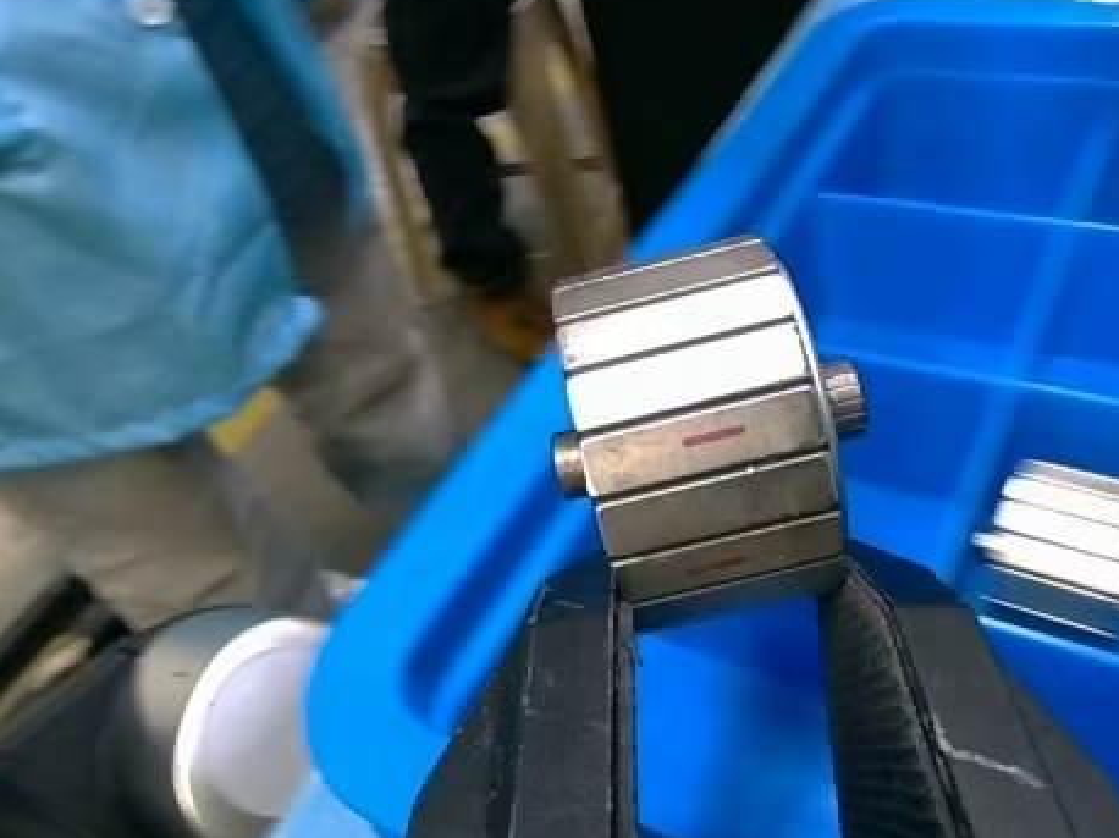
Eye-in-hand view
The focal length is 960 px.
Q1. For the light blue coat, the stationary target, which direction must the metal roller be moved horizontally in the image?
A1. left

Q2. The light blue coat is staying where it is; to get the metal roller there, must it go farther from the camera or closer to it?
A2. farther

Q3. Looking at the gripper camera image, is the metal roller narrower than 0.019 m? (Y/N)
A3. N

